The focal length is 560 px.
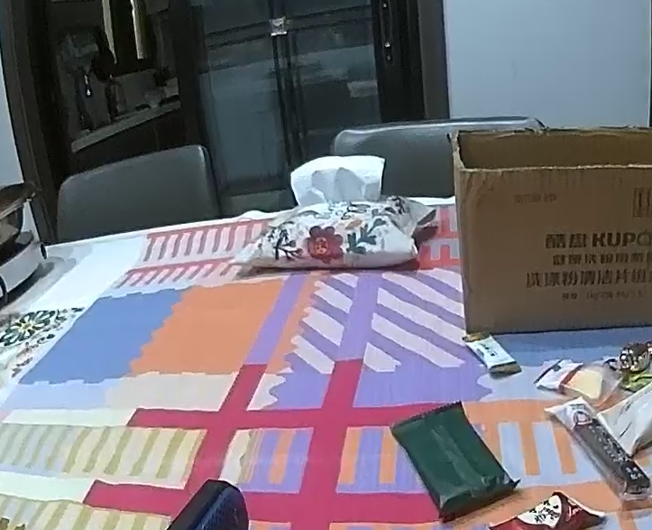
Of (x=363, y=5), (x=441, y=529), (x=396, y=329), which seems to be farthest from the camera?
(x=363, y=5)

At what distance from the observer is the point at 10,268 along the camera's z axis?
2.629ft

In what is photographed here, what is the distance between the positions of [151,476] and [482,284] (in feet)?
0.992

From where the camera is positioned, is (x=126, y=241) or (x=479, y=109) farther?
(x=479, y=109)

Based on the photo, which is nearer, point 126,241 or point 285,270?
point 285,270

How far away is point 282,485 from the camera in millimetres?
349

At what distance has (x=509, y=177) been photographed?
39.9 centimetres

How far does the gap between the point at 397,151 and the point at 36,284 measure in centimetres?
65.4

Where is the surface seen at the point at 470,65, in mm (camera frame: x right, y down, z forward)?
(379, -572, 1467)

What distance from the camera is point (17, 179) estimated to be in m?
1.927

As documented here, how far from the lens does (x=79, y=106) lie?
292.9cm

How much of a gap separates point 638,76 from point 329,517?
1.538m

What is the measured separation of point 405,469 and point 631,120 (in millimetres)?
1471

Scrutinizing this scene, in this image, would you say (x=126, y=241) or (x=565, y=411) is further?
(x=126, y=241)

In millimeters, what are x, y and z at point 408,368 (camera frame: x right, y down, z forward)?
(66, 84, 444)

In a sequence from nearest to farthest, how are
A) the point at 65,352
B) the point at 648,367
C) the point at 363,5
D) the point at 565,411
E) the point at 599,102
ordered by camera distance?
the point at 565,411 < the point at 648,367 < the point at 65,352 < the point at 599,102 < the point at 363,5

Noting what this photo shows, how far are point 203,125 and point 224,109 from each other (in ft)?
0.290

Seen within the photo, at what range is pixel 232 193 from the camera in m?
1.927

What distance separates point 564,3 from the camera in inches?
52.42

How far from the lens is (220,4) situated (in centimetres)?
165.2

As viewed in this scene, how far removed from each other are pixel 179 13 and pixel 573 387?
5.715 feet

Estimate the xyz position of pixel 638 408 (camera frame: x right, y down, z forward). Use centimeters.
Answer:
(19.8, 9.2, 30.7)

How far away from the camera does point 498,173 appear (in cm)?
40.0
